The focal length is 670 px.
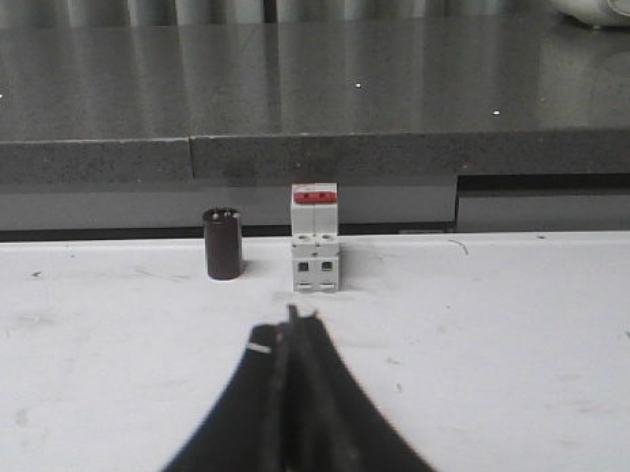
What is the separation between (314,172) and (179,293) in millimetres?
154

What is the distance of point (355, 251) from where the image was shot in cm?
56.8

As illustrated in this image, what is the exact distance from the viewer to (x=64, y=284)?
1.737 feet

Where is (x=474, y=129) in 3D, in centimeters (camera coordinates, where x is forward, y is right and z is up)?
(56.0, 13.2, 8.9)

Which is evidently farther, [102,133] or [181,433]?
[102,133]

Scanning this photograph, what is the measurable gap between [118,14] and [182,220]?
0.742 m

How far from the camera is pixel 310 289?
20.03 inches

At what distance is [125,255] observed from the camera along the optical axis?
1.876ft

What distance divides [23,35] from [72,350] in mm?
817

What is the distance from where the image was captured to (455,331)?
0.465 meters

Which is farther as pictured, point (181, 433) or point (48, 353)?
point (48, 353)

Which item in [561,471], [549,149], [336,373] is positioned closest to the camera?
[336,373]

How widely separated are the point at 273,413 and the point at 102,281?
0.478 metres

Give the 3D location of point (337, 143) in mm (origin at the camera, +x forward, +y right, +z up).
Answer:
(558, 19, 78)

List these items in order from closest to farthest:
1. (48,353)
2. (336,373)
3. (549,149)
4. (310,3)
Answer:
(336,373) → (48,353) → (549,149) → (310,3)

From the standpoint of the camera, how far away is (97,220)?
602 mm

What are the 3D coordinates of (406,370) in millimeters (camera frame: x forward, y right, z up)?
(429, 57, -84)

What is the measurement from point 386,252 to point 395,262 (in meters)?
0.017

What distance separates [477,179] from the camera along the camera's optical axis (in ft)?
1.922

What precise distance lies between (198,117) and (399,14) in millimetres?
675

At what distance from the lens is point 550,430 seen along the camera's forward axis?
15.00 inches

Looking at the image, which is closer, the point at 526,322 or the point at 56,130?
the point at 526,322

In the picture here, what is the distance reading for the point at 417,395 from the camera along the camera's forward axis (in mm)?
408
